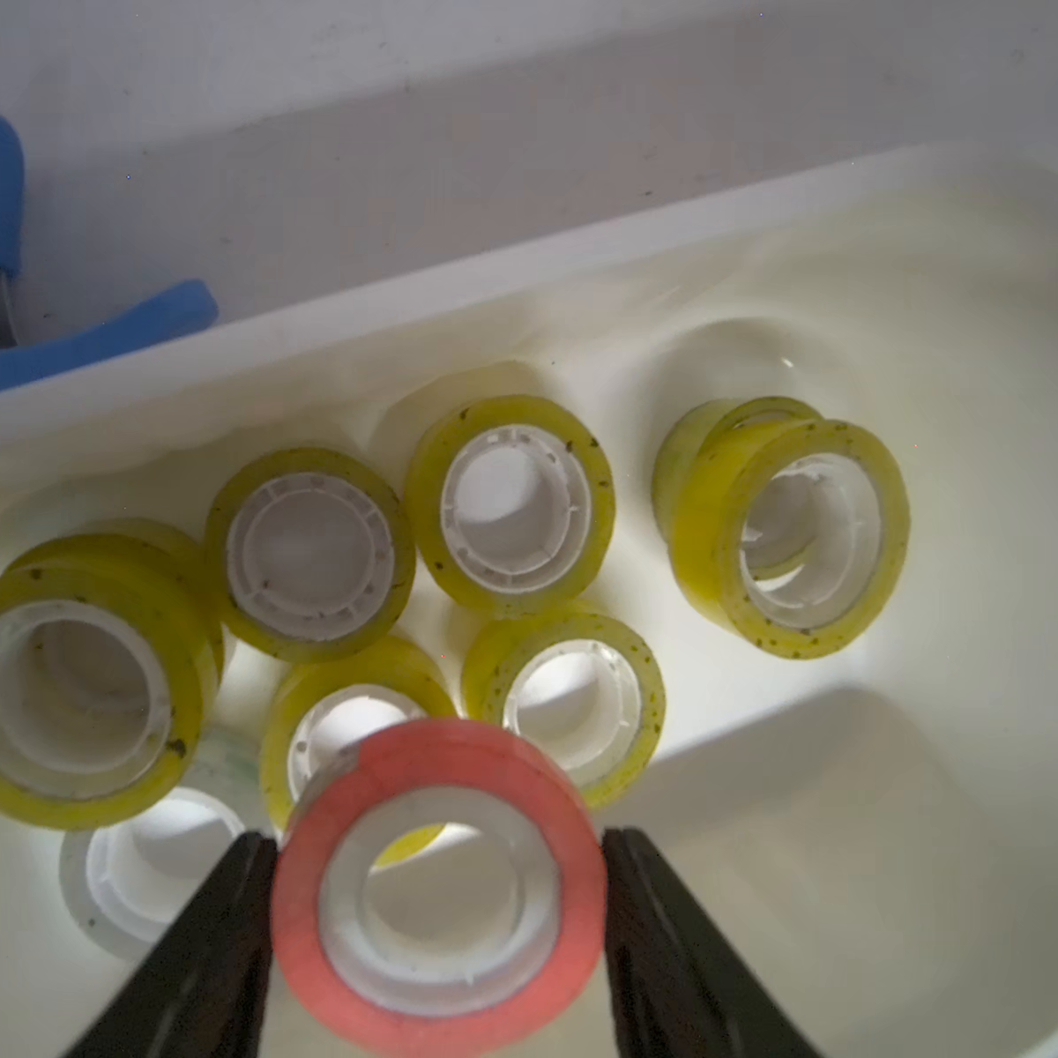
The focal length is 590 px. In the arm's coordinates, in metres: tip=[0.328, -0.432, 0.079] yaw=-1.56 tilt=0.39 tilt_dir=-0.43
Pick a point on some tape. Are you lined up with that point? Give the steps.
Tape: pixel (402, 1001)
Where the gripper would land: (412, 730)
Error right in the picture ≈ -0.007 m
Error up in the picture ≈ -0.018 m
Picture right, in the arm's axes = (cos(yaw), sin(yaw)) = (cos(-1.56), sin(-1.56)) = (0.011, -1.000)
Picture up, in the arm's axes = (-sin(yaw), cos(yaw)) = (1.000, 0.011)
Move = error right · picture right + error up · picture up = -0.007 · (0.011, -1.000) + (-0.018) · (1.000, 0.011) = (-0.018, 0.007) m
New position = tip + move = (0.328, -0.432) + (-0.018, 0.007) = (0.310, -0.425) m
Distance to move = √((-0.018)² + 0.007²) = 0.019 m
Lined up (within 0.02 m)? 0.019 < 0.02, so yes
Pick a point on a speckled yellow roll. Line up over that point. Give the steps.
Speckled yellow roll: pixel (602, 751)
Where the gripper would land: (412, 730)
Error right in the picture ≈ 0.048 m
Error up in the picture ≈ -0.011 m
Picture right, in the arm's axes = (cos(yaw), sin(yaw)) = (cos(-1.56), sin(-1.56)) = (0.011, -1.000)
Picture up, in the arm's axes = (-sin(yaw), cos(yaw)) = (1.000, 0.011)
Move = error right · picture right + error up · picture up = 0.048 · (0.011, -1.000) + (-0.011) · (1.000, 0.011) = (-0.010, -0.048) m
New position = tip + move = (0.328, -0.432) + (-0.010, -0.048) = (0.318, -0.480) m
Distance to move = √((-0.010)² + (-0.048)²) = 0.049 m
Lined up to begin with (within 0.02 m)? 0.049 ≥ 0.02, so no
